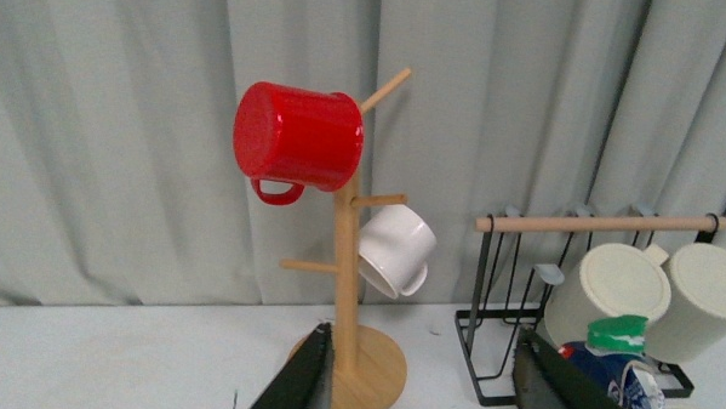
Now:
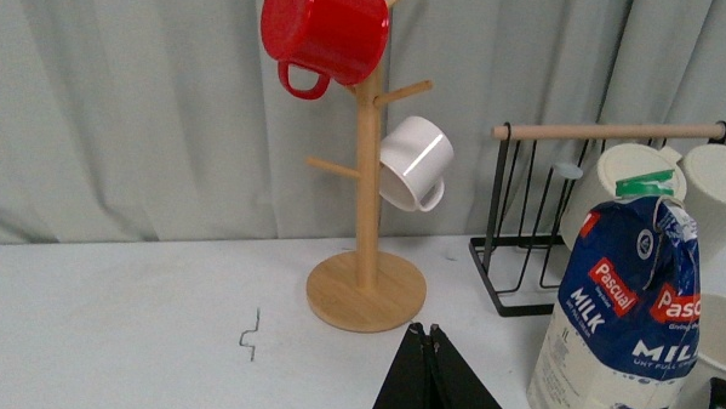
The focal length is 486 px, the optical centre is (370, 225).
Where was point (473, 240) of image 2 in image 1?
[458, 313]
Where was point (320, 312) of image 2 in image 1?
hidden
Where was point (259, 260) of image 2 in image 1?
[242, 331]
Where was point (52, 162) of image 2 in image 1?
[33, 235]
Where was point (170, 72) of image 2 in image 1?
[149, 155]
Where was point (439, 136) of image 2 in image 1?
[420, 225]
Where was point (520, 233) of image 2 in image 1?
[507, 304]
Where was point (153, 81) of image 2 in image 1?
[132, 164]
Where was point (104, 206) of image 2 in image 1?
[87, 274]
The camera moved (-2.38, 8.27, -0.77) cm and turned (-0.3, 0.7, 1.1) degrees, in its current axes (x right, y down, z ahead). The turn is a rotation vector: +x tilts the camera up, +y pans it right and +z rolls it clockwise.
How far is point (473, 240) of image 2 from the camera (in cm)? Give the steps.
Same point in image 1: (458, 313)
Lens distortion: small
Without the rotation = (458, 313) rotated by (0.3, -0.7, -1.1) degrees = (453, 309)
Parallax in y = 309 − 240 = 69 px
Pixels from centre = 309 − 225 = 84 px
Depth = (focal length × move down − pixels from centre × move ahead) ÷ parallax = (486 × 8.27 − 84 × (-0.77)) ÷ 69 = (4019.22 − (-64.68)) ÷ 69 = 4083.9 ÷ 69 = 59.2 cm
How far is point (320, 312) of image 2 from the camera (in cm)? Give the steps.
Same point in image 1: hidden, so can't triangulate
Depth ≈ 47.4 cm
